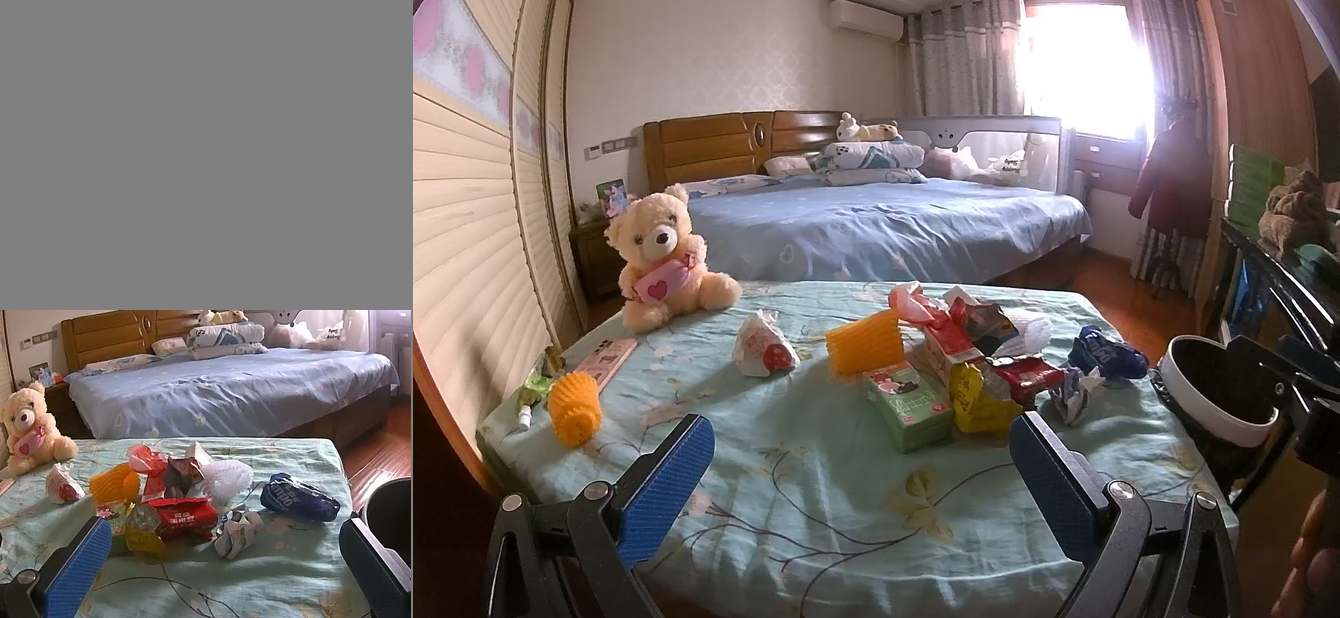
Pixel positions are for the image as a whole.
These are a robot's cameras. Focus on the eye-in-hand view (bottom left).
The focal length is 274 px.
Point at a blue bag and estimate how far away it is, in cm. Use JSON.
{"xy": [298, 498], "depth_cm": 33.5}
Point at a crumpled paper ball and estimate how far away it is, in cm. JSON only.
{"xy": [236, 533], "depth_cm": 28.4}
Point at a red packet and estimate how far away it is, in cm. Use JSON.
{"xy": [189, 517], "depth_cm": 30.7}
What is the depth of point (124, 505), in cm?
36.5
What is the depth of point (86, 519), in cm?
38.2
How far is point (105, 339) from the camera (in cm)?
240.3
